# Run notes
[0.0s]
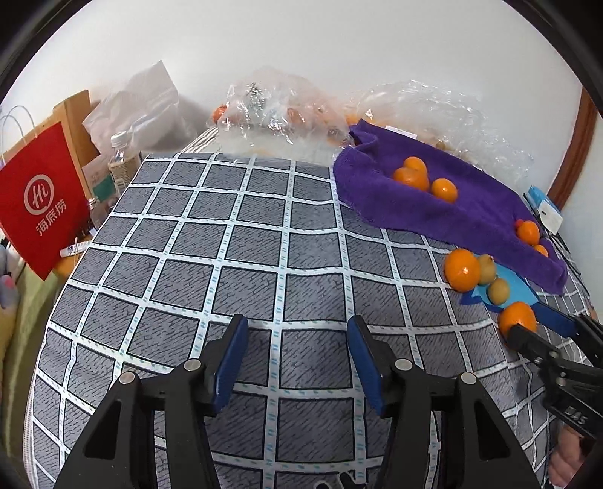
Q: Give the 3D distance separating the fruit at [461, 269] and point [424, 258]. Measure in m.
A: 0.035 m
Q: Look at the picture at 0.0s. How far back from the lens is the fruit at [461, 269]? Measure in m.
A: The fruit at [461, 269] sits about 0.146 m away.
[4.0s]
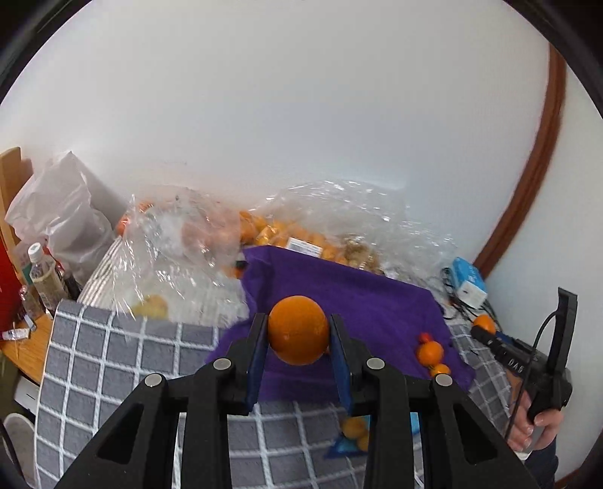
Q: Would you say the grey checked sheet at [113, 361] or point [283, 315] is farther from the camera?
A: The grey checked sheet at [113, 361] sits farther back.
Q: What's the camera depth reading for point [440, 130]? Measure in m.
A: Point [440, 130] sits about 0.367 m away.
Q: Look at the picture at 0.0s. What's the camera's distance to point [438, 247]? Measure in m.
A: Around 0.187 m.
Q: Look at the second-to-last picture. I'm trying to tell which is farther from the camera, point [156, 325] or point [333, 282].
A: Point [333, 282] is further away.
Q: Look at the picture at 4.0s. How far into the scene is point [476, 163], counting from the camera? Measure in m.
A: Approximately 0.414 m.
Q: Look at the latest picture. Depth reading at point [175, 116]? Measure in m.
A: That's 0.313 m.
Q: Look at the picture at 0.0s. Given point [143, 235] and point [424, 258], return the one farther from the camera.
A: It's point [424, 258].
